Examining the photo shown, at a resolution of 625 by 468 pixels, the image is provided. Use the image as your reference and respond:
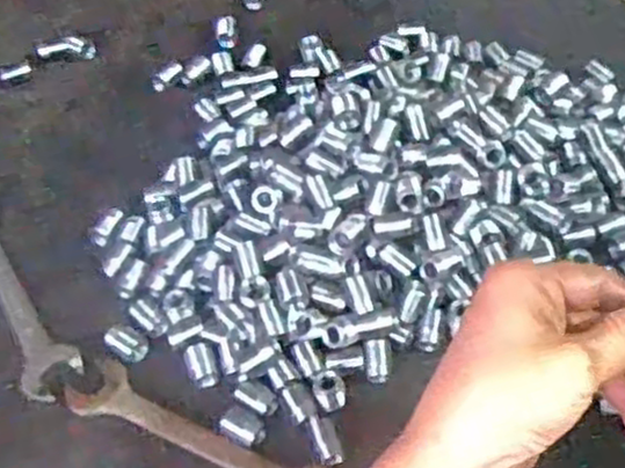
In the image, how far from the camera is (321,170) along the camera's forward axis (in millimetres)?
567

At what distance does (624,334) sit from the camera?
0.328 m

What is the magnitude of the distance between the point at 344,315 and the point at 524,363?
0.687 ft

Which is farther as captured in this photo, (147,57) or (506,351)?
(147,57)

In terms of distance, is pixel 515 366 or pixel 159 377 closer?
pixel 515 366

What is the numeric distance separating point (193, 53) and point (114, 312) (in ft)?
0.870

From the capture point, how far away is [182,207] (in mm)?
606

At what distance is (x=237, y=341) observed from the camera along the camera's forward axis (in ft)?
1.748

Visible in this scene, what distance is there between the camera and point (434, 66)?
0.650m

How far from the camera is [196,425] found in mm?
513

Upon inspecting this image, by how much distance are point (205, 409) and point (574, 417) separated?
10.18 inches

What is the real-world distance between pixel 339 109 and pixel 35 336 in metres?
0.247

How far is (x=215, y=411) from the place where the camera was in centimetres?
51.5

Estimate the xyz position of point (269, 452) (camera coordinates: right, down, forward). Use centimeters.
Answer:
(-2.4, 12.4, 49.7)

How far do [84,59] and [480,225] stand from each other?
391 millimetres

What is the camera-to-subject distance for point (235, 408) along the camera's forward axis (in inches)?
20.25

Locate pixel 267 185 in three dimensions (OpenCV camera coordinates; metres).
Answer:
(-0.029, -0.032, 0.559)

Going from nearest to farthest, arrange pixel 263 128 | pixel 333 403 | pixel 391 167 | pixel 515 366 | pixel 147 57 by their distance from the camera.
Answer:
1. pixel 515 366
2. pixel 333 403
3. pixel 391 167
4. pixel 263 128
5. pixel 147 57

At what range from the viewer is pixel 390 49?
708mm

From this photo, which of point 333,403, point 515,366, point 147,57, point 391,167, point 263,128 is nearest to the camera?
point 515,366

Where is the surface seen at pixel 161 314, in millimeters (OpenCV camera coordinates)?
(-96, 51, 558)

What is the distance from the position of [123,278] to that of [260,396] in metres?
0.135

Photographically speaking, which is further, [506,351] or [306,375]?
[306,375]
